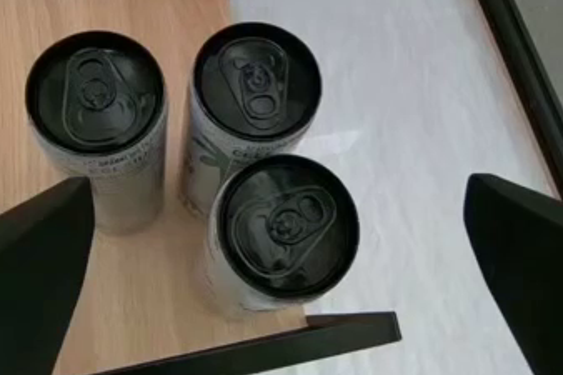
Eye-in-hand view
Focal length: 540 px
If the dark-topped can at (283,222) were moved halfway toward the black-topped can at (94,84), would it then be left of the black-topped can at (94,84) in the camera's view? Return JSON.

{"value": "no"}

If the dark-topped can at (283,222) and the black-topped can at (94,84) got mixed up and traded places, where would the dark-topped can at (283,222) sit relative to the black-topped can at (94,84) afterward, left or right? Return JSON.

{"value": "left"}

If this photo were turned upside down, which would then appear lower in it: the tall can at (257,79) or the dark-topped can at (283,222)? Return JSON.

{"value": "the tall can"}

